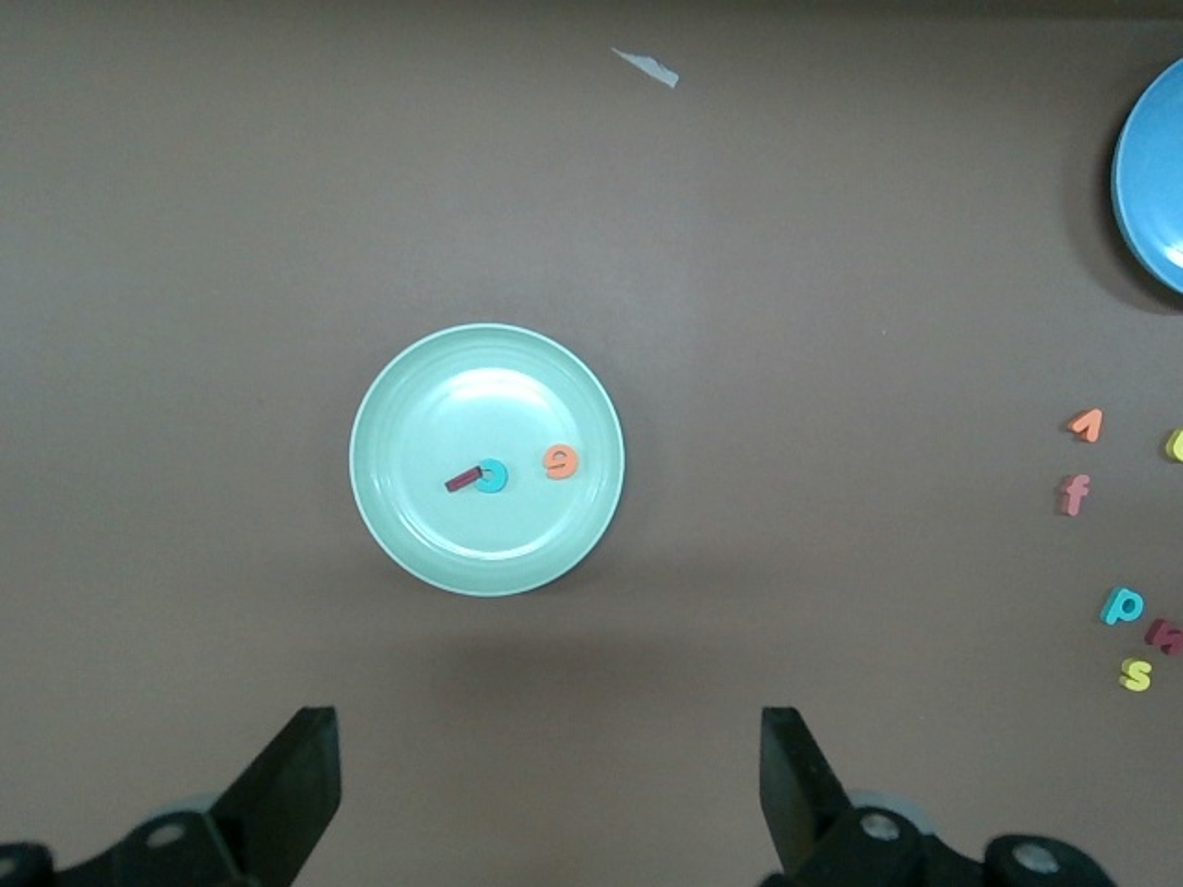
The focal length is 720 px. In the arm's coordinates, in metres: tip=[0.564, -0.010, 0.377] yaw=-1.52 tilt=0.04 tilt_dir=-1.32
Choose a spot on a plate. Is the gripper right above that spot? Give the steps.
Plate: at (483, 407)
Spot straight below the gripper: (566, 493)
Gap right in the picture ~ -0.061 m
Gap up in the picture ~ 0.066 m
Picture right, in the arm's axes = (cos(yaw), sin(yaw)) = (cos(-1.52), sin(-1.52)) = (0.051, -0.999)
Picture up, in the arm's axes = (-sin(yaw), cos(yaw)) = (0.999, 0.051)
Move = gap right * picture right + gap up * picture up = -0.061 * (0.051, -0.999) + 0.066 * (0.999, 0.051) = (0.063, 0.064) m
New position = tip + move = (0.564, -0.010) + (0.063, 0.064) = (0.627, 0.054) m
Distance to move = sqrt(0.063**2 + 0.064**2) = 0.090 m
Lined up (within 0.02 m)? 0.090 >= 0.02, so no
